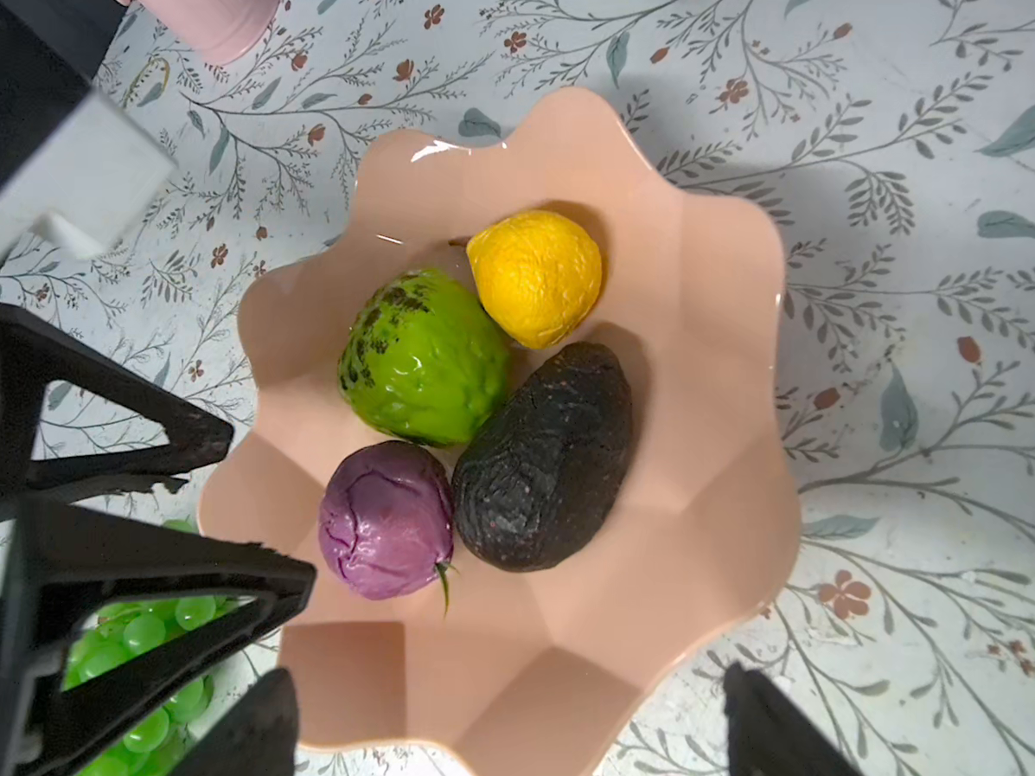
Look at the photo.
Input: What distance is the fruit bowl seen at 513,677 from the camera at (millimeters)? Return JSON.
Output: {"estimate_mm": 214}
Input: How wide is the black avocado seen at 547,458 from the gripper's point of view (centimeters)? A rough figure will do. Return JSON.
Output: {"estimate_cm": 5}
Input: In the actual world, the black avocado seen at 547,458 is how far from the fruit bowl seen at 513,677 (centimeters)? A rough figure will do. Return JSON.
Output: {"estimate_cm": 8}
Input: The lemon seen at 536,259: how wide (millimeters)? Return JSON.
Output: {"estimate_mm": 51}
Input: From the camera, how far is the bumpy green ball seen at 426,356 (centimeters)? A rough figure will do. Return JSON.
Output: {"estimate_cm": 22}
